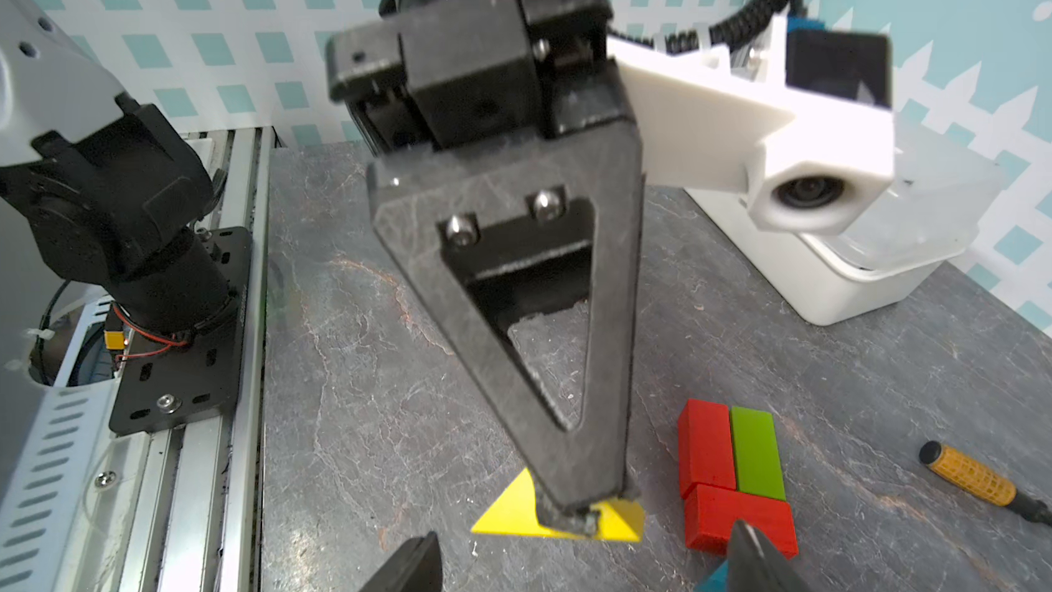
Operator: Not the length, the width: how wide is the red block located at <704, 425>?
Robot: about 3.6 centimetres
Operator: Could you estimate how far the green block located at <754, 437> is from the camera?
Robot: about 29.4 centimetres
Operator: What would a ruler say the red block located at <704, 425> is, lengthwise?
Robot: about 5.7 centimetres
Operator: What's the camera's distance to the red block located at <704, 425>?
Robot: about 29.6 centimetres
